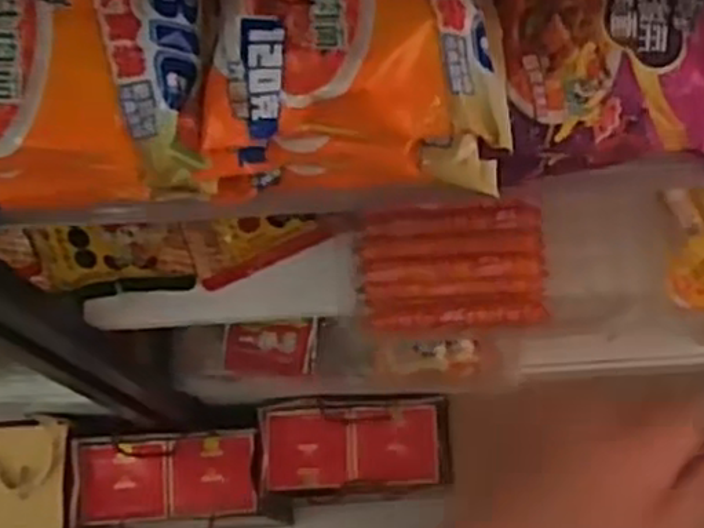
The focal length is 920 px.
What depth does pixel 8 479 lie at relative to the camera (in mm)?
1312

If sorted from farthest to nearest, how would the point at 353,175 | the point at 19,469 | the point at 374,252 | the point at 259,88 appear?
1. the point at 19,469
2. the point at 374,252
3. the point at 353,175
4. the point at 259,88

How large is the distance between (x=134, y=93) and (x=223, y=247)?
0.390 meters

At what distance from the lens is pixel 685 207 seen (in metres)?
0.819

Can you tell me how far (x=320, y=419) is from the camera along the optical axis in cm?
133.9

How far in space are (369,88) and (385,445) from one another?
34.89 inches

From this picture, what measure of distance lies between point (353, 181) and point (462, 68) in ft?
0.357

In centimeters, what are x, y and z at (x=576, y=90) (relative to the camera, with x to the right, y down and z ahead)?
(13.1, -10.1, 53.6)

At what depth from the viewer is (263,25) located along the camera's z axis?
1.630ft

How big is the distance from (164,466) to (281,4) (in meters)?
0.969

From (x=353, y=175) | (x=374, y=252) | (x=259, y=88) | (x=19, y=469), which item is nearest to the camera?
(x=259, y=88)

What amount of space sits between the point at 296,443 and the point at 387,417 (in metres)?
0.139

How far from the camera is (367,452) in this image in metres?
1.303

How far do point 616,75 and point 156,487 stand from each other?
1.017 metres

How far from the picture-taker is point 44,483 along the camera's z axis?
1318 mm

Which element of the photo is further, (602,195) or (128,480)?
(128,480)

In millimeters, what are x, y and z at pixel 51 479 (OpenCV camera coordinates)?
(-422, 304, 1318)

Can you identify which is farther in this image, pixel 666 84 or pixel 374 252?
pixel 374 252

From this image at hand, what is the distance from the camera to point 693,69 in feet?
1.745

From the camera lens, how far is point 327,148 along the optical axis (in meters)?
0.537

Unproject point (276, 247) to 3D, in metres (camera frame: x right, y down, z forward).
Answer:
(-0.072, -0.015, 0.906)

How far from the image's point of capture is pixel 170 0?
0.506m

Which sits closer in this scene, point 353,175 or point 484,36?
point 484,36
